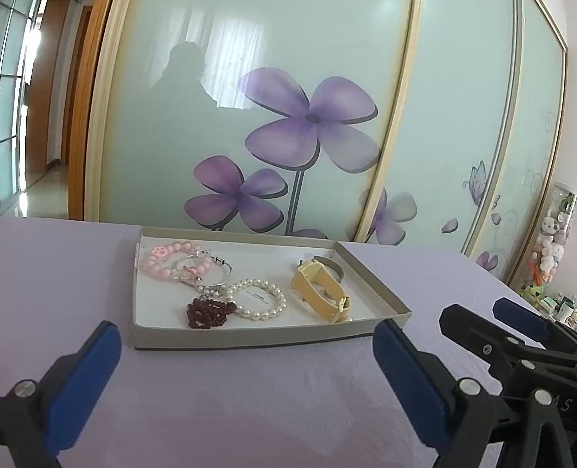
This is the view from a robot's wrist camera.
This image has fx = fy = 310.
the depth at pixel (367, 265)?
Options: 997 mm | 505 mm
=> 505 mm
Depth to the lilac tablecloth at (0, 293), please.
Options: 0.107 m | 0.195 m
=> 0.195 m
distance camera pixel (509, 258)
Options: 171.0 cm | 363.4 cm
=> 171.0 cm
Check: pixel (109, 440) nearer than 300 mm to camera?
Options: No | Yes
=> Yes
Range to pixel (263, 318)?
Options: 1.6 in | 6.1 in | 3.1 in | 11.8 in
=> 11.8 in
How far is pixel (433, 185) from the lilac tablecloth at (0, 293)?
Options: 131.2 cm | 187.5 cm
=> 131.2 cm
